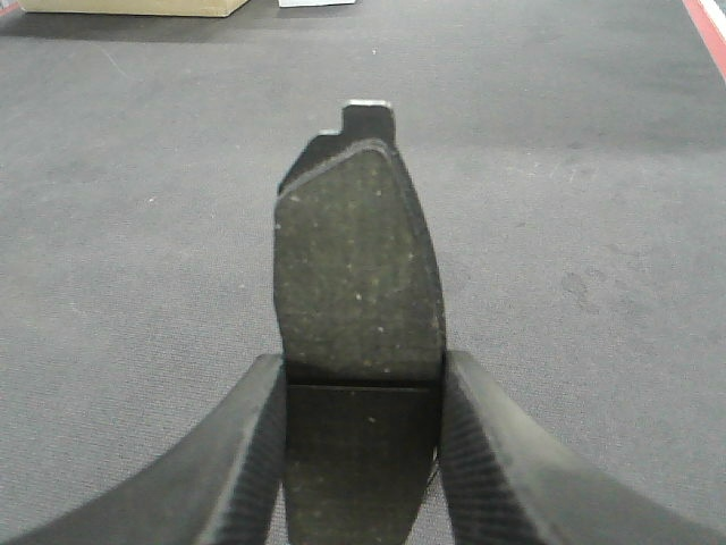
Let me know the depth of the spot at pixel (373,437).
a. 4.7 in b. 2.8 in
a
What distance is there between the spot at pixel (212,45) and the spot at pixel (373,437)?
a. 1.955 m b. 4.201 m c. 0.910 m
c
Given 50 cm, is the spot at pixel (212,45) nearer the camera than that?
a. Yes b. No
b
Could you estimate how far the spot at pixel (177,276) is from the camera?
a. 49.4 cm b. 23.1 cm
a
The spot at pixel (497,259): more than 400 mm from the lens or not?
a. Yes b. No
a
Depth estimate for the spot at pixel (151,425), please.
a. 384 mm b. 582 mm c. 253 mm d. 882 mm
a
